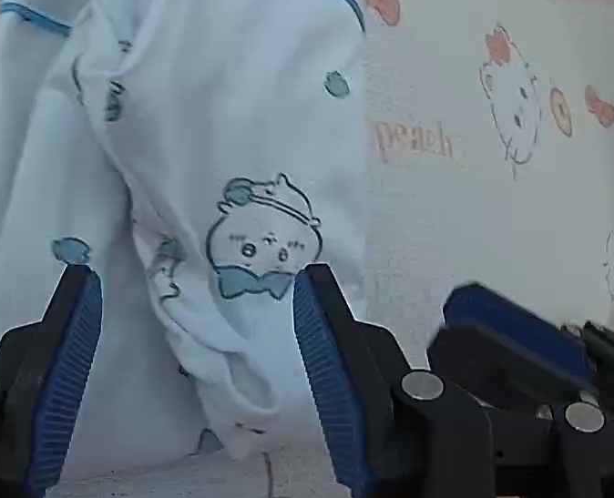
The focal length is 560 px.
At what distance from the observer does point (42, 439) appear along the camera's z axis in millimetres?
71

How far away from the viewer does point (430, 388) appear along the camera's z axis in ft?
0.28

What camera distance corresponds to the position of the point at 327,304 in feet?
0.35

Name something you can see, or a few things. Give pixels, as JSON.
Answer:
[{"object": "folded pants", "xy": [208, 112]}]

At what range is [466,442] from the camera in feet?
0.24

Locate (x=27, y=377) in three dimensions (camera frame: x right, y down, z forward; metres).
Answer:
(-0.042, 0.022, 0.078)

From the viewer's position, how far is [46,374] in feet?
0.26

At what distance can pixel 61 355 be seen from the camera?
0.281 feet

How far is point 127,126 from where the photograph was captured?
4.75 inches

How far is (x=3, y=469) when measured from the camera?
0.06 m

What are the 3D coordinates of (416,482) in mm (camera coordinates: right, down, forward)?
(16, 32, 71)
